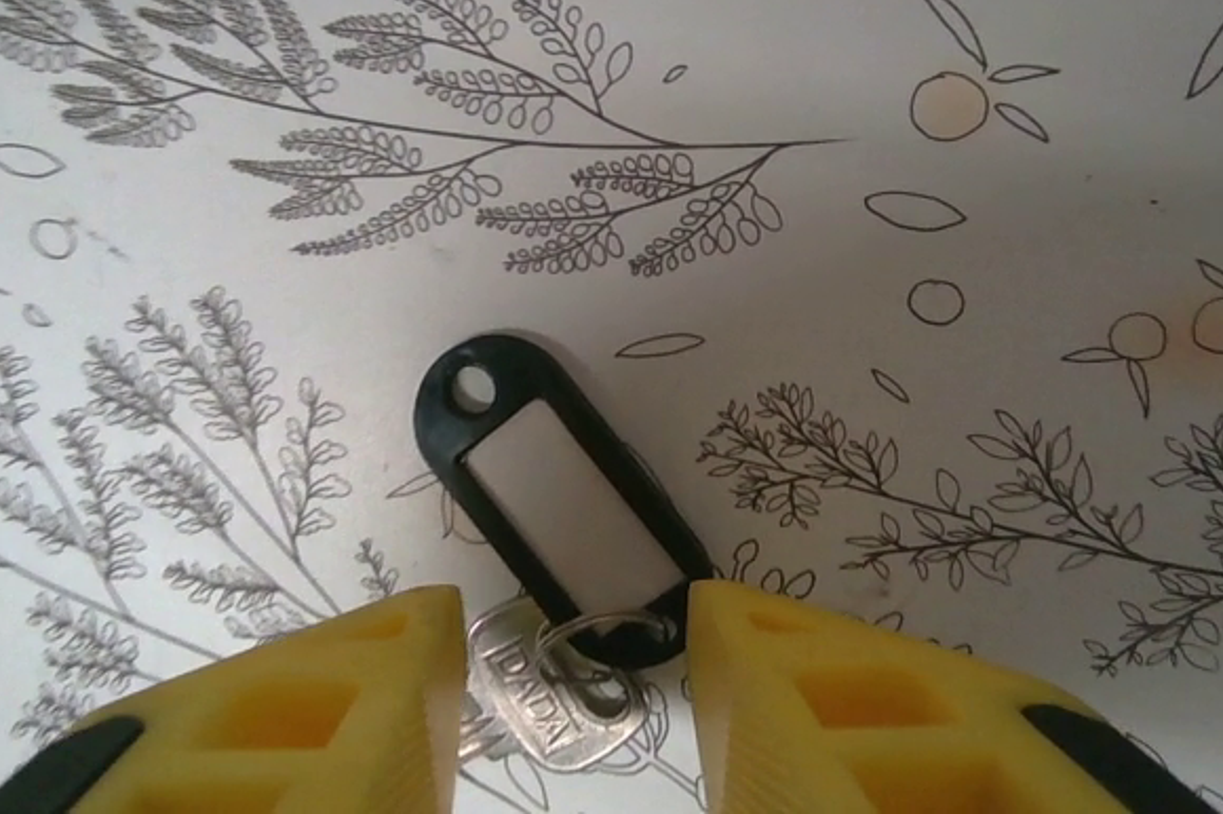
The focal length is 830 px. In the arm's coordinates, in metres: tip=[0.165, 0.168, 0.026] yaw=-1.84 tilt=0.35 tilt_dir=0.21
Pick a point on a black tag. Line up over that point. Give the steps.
Black tag: at (561, 488)
Where the gripper would land: (595, 564)
Offset right in the image ≈ -0.004 m
Offset up in the image ≈ 0.010 m
Image right, in the arm's axes = (cos(yaw), sin(yaw)) = (cos(-1.84), sin(-1.84)) = (-0.266, -0.964)
Image up, in the arm's axes = (-sin(yaw), cos(yaw)) = (0.964, -0.266)
Move = offset right × image right + offset up × image up = -0.004 × (-0.266, -0.964) + 0.010 × (0.964, -0.266) = (0.011, 0.001) m
Goal = tip + move = (0.165, 0.168) + (0.011, 0.001) = (0.176, 0.169) m
Length of the move = √(0.011² + 0.001²) = 0.011 m
Lined up to begin with (within 0.02 m)? 0.011 < 0.02, so yes
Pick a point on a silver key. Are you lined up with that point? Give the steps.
Silver key: at (551, 707)
Where the gripper would land: (595, 564)
Offset right in the image ≈ -0.007 m
Offset up in the image ≈ -0.023 m
Image right, in the arm's axes = (cos(yaw), sin(yaw)) = (cos(-1.84), sin(-1.84)) = (-0.266, -0.964)
Image up, in the arm's axes = (-sin(yaw), cos(yaw)) = (0.964, -0.266)
Move = offset right × image right + offset up × image up = -0.007 × (-0.266, -0.964) + (-0.023) × (0.964, -0.266) = (-0.020, 0.013) m
Goal = tip + move = (0.165, 0.168) + (-0.020, 0.013) = (0.145, 0.181) m
Length of the move = √((-0.020)² + 0.013²) = 0.024 m
Lined up (within 0.02 m)? 0.024 ≥ 0.02, so no
